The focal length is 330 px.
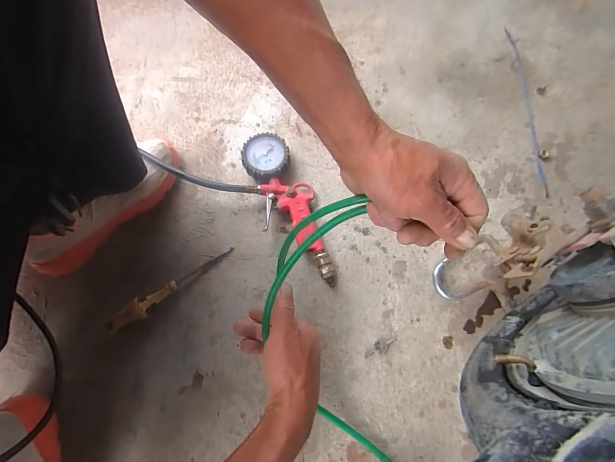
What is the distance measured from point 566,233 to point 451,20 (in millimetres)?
479

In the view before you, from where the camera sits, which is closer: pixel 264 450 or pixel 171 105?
pixel 264 450

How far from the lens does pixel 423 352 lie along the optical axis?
44.5cm

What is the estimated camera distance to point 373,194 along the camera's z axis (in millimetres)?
267

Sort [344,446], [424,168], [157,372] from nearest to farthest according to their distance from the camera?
[424,168]
[344,446]
[157,372]

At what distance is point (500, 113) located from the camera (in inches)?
20.74

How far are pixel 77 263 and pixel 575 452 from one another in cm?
62.1

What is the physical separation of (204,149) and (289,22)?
0.369 meters

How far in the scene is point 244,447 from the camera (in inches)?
11.43

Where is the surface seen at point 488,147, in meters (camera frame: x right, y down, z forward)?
(0.287, -0.132, 0.518)

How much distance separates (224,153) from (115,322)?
0.306 metres

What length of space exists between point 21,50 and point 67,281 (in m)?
0.422

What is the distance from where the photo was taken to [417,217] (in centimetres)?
26.2

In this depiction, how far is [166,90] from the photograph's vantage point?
0.601 m

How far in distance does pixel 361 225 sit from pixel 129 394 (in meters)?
0.416

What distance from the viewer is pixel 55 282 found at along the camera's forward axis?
0.520 metres

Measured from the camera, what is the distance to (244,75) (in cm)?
56.9

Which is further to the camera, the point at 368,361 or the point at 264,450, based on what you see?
the point at 368,361

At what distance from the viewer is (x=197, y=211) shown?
20.71 inches

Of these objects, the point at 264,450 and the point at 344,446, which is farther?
the point at 344,446

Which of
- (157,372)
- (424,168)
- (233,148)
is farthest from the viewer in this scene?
(233,148)

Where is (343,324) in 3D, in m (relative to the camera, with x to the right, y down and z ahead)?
(0.051, 0.131, 0.458)

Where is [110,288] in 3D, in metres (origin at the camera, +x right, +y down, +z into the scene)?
(-0.310, 0.091, 0.514)
